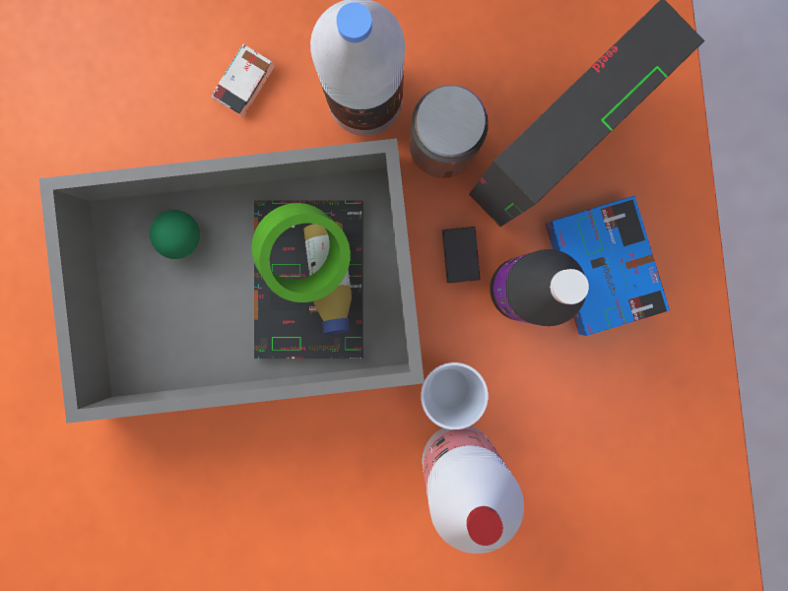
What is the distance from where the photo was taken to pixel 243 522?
42.61 inches

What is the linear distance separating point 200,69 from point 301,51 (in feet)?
0.401

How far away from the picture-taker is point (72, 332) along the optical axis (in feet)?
3.191

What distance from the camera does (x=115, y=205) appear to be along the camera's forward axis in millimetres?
1079

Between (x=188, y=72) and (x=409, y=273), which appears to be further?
(x=188, y=72)

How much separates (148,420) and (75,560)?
0.188 m

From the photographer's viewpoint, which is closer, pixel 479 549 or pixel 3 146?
pixel 479 549

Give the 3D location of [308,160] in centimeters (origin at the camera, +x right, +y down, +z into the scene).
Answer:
(-9.0, -14.3, 96.2)

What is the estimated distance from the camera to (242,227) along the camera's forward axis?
1.079 metres

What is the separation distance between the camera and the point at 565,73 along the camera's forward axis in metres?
1.082

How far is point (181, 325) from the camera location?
107.9 cm

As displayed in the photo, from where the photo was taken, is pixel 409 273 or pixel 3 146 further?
pixel 3 146

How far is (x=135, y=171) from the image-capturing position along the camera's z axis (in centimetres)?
96.2

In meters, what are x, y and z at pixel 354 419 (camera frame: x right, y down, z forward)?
(-0.047, 0.147, 1.082)

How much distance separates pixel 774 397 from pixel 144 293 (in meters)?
1.406

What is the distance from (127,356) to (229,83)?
0.342 meters

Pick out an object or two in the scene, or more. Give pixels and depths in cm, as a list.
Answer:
- box (242, 81): 105.6 cm
- bottle (471, 491): 81.2 cm

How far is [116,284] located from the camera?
1079 mm
